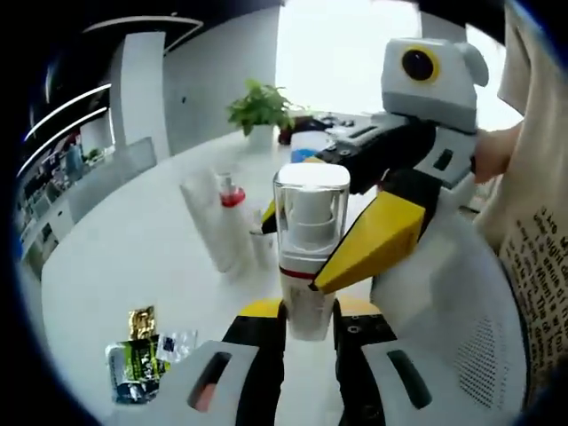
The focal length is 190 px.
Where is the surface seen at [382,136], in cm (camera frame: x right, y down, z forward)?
(5.2, -5.3, 10.5)

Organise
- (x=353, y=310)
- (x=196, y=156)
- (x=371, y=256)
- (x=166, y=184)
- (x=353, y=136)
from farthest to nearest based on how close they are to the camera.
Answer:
1. (x=196, y=156)
2. (x=166, y=184)
3. (x=353, y=136)
4. (x=353, y=310)
5. (x=371, y=256)

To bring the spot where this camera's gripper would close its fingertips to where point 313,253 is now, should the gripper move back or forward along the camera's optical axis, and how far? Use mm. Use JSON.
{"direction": "back", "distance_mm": 57}

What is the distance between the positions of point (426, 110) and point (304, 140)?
1.892 feet

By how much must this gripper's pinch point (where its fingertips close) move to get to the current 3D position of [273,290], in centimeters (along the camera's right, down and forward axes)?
(-4.2, 6.2, 15.2)

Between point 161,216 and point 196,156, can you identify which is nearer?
point 161,216

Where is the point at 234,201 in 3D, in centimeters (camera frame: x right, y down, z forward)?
(-9.4, -2.3, 24.8)

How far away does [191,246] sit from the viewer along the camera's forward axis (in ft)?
1.132

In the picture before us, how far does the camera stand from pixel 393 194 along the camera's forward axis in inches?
2.74

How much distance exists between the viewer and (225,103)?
2.133m

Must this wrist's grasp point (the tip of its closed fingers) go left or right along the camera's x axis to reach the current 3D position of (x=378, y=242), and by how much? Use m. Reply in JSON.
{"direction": "right", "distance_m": 0.029}

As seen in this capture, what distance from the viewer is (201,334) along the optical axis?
0.202 metres

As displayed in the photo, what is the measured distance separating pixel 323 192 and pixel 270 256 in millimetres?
247

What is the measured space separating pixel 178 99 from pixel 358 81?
274.5 centimetres

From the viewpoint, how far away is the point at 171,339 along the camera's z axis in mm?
181

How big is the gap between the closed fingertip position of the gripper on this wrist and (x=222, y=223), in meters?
0.159

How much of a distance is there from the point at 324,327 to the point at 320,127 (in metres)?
1.263

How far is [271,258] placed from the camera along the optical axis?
0.972 ft

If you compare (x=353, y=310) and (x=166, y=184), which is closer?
(x=353, y=310)

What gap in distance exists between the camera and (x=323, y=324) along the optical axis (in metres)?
0.097

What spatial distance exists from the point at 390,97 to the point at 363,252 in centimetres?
11.8

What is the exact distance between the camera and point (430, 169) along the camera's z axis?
0.073 m

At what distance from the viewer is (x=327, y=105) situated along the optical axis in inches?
76.10

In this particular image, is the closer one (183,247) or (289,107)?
(183,247)

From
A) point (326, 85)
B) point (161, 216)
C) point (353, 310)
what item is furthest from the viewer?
point (326, 85)

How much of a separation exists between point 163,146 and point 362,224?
10.105ft

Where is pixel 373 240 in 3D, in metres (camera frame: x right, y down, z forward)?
(0.025, 0.008, 0.062)
